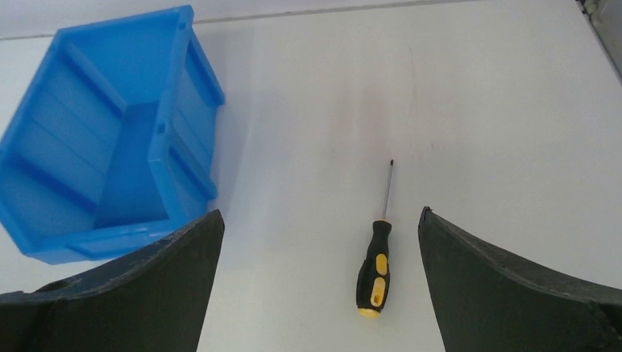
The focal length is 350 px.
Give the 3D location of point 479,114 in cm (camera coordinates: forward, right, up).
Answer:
(37.5, 18.6, 6.8)

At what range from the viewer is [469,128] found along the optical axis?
1.206 feet

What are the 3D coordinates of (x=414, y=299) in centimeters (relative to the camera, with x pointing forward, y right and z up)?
(28.5, 8.7, -10.3)

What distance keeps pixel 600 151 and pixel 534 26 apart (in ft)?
0.658

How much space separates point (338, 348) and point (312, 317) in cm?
3.2

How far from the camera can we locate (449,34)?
1.477 ft

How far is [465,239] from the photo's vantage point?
4.14 inches

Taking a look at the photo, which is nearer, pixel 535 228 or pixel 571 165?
pixel 535 228

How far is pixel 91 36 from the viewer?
15.12 inches

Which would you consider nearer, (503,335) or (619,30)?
(503,335)

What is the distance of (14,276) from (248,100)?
12.16 inches

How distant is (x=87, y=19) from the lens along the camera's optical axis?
590mm

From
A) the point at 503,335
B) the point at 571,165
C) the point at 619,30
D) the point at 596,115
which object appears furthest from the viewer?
the point at 619,30

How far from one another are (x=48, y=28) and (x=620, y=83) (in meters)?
0.844

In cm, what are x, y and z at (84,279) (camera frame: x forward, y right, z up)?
(8.0, -5.1, -2.3)

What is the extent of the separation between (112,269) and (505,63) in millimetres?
459

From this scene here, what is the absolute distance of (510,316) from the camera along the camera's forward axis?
0.075 meters

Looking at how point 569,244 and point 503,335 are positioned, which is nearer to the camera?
point 503,335

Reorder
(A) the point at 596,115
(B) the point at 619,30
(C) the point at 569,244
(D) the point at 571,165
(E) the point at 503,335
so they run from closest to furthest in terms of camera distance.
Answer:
(E) the point at 503,335, (C) the point at 569,244, (D) the point at 571,165, (A) the point at 596,115, (B) the point at 619,30

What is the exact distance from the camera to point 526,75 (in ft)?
1.297

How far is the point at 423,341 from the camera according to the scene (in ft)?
0.876

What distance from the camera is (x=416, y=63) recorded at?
0.432 metres

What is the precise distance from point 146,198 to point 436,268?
34.2 cm
